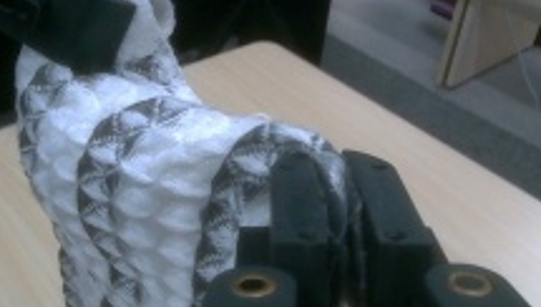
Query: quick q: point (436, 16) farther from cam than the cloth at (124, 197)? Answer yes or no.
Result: yes
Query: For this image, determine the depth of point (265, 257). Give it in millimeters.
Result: about 82 mm
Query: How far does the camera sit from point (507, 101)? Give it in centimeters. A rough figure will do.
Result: about 181 cm
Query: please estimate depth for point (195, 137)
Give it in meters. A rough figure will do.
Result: about 0.10 m
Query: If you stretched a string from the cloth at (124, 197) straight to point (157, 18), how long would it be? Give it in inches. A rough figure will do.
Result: about 3 in
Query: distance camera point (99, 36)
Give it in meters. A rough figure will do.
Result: about 0.14 m
